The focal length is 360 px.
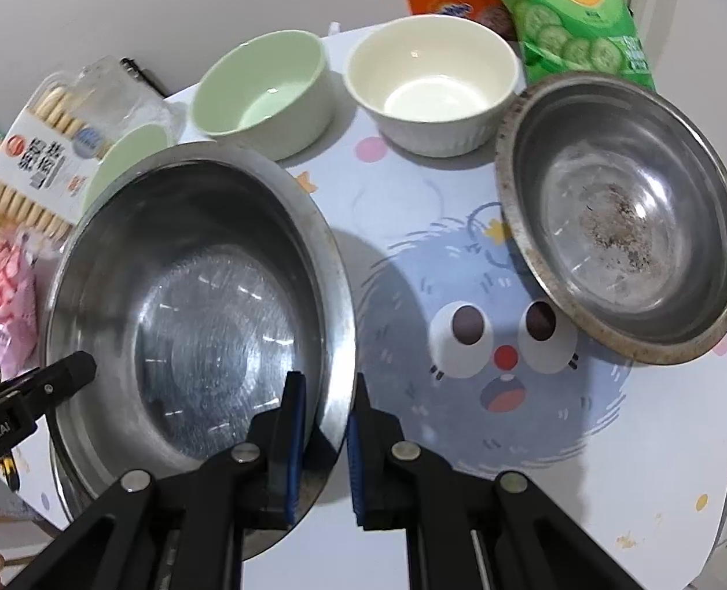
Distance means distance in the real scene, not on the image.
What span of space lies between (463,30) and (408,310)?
206 millimetres

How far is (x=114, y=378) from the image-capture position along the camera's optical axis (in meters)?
0.166

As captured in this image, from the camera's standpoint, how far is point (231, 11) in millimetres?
667

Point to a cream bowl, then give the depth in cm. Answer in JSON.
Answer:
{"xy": [433, 81], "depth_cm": 24.9}

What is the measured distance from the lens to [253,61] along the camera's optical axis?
252 mm

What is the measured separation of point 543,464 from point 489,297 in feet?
0.354

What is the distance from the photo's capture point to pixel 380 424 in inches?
3.63

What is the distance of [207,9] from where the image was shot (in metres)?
0.639

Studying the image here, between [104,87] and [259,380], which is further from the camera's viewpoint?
[104,87]

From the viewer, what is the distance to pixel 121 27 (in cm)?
59.4

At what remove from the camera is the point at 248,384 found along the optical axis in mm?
160

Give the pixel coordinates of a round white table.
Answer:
(627, 451)

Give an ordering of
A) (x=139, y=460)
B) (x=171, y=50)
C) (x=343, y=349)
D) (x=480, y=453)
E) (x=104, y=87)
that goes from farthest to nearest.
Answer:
(x=171, y=50), (x=104, y=87), (x=480, y=453), (x=139, y=460), (x=343, y=349)

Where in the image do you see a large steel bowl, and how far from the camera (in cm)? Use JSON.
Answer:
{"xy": [199, 312], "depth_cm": 17.3}

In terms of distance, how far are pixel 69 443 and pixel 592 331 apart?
265 millimetres

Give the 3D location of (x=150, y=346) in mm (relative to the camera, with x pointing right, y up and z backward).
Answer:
(-121, -30, -177)

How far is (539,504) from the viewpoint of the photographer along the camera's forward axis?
60 mm

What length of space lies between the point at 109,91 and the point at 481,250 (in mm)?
337

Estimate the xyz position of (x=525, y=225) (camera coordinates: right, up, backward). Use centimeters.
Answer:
(8.0, 3.4, -16.0)

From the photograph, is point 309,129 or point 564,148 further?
point 309,129
